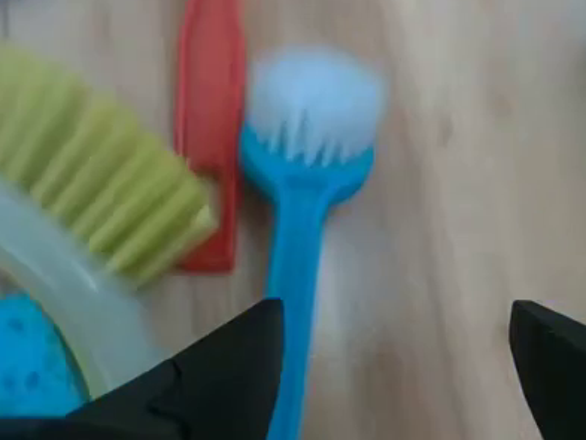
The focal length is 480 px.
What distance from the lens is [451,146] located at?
17.5cm

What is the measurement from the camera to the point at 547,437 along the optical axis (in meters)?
0.084

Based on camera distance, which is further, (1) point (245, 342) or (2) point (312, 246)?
(2) point (312, 246)

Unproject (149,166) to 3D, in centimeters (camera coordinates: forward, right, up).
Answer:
(16.0, -4.4, 1.7)

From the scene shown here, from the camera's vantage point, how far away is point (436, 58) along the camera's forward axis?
18.2cm

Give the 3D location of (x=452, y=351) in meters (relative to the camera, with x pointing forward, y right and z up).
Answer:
(0.159, 0.055, -0.045)

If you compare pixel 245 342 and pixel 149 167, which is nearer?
pixel 245 342

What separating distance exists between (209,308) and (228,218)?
0.030 m

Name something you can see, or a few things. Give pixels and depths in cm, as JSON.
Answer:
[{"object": "teal brush", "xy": [297, 221], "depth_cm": 15.2}]

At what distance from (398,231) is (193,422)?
4.69 inches

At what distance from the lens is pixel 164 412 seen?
0.061m

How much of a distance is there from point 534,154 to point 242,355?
5.91 inches

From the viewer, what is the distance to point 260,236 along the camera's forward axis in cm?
16.3

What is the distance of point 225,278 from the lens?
159 mm

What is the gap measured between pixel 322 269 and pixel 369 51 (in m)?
0.082

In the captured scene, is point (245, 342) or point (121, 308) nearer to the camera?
point (245, 342)

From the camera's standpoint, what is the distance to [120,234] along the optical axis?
0.155 metres

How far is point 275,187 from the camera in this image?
6.09 inches
